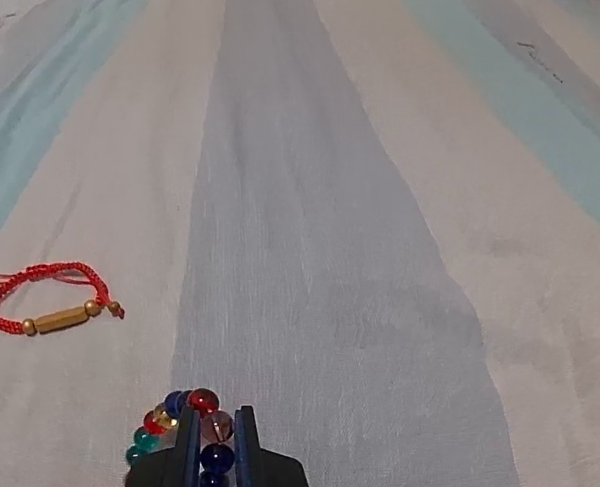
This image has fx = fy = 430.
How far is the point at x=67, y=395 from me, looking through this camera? 16.5 centimetres
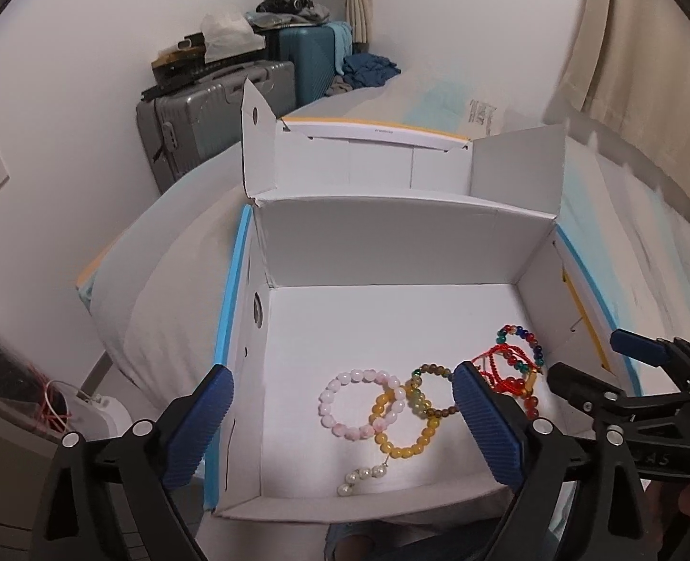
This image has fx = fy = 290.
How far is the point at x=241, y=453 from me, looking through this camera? 16.2 centimetres
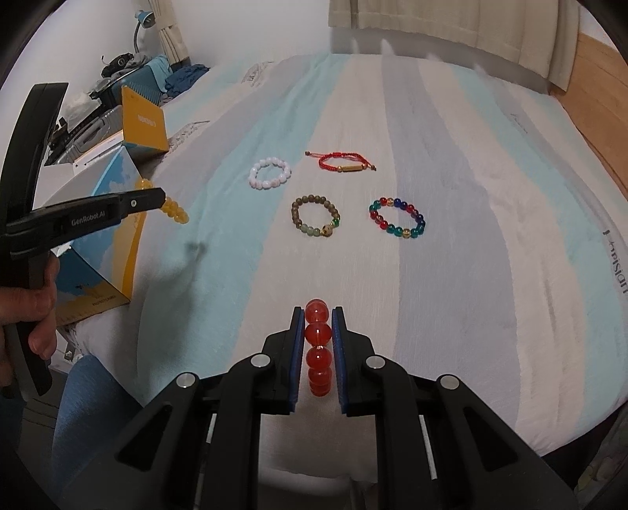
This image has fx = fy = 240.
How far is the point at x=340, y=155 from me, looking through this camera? 35.9 centimetres
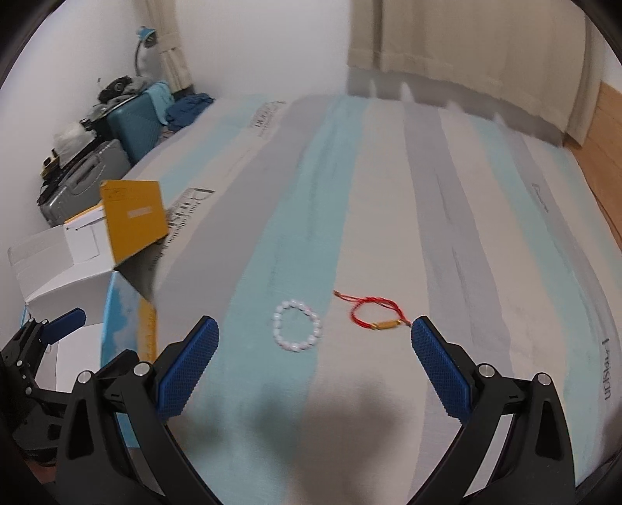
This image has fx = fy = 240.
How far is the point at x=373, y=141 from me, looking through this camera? 65.2 centimetres
